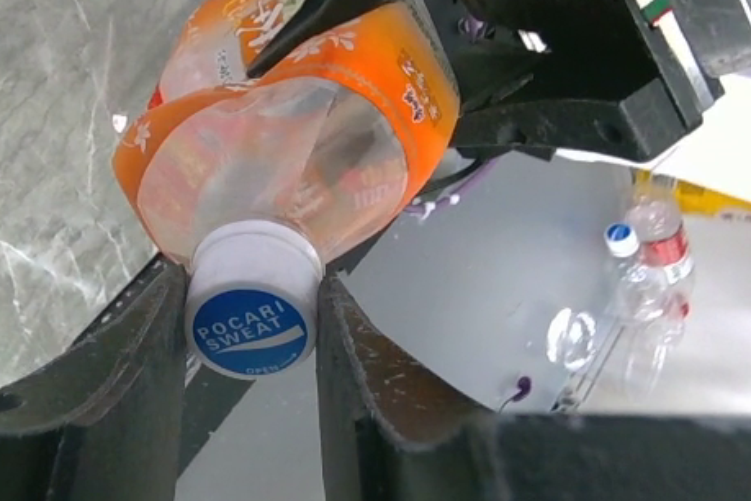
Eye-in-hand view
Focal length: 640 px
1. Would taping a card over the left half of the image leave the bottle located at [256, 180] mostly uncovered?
No
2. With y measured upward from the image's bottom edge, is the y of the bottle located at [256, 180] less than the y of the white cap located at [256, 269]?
No
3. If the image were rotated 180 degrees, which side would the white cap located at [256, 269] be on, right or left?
Right
